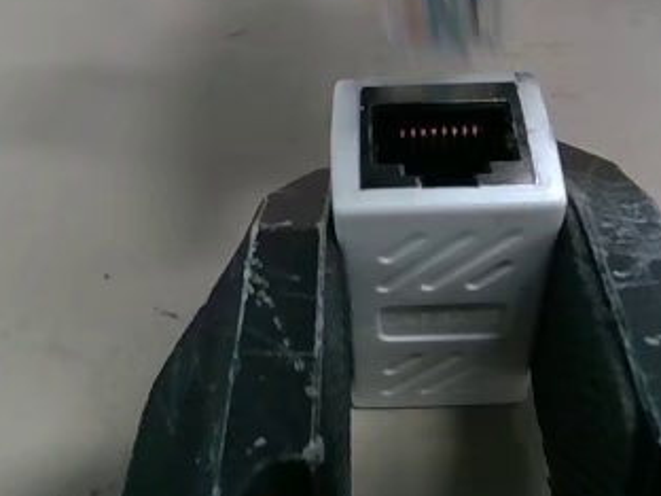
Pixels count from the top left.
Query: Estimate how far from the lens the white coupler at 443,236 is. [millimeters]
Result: 76 millimeters
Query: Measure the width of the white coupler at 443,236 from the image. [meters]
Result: 0.020 meters
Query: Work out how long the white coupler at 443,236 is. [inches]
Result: 1.4 inches
